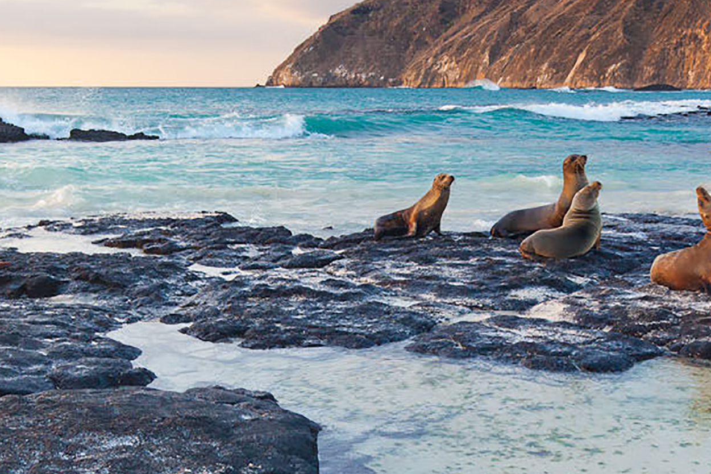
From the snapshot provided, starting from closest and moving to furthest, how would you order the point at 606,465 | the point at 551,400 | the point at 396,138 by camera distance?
1. the point at 606,465
2. the point at 551,400
3. the point at 396,138

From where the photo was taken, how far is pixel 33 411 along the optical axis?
4566mm

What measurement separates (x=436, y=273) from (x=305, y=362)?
2.88 m

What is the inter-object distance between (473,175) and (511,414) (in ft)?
52.4

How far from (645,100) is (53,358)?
245 feet

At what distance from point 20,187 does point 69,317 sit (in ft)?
37.9

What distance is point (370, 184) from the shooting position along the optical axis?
18558mm

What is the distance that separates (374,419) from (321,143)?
27.1 meters

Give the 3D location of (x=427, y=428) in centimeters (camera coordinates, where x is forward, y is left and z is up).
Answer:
(468, -37, -96)

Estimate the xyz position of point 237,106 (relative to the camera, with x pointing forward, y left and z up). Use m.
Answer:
(69.71, 8.65, 9.78)

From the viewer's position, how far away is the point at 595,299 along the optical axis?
23.9 feet

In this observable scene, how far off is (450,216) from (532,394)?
28.2 ft

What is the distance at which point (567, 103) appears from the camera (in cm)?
6504

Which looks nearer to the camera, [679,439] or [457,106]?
[679,439]

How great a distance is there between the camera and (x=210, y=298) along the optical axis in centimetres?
783

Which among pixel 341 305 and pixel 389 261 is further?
pixel 389 261

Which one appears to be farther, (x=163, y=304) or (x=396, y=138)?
(x=396, y=138)

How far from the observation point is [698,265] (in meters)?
7.45

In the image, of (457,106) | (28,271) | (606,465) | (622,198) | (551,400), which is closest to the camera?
(606,465)

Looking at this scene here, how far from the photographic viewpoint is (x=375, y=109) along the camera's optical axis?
61.8m

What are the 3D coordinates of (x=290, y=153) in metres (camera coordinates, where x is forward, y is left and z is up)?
(26.55, 1.81, 2.39)

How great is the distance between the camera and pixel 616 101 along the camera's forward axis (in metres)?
71.6

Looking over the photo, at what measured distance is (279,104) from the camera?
74154 millimetres
